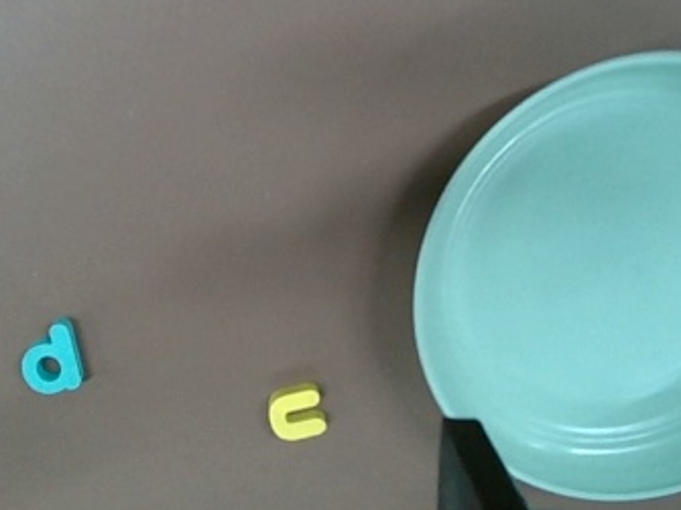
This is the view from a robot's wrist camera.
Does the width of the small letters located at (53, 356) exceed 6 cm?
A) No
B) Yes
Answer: A)
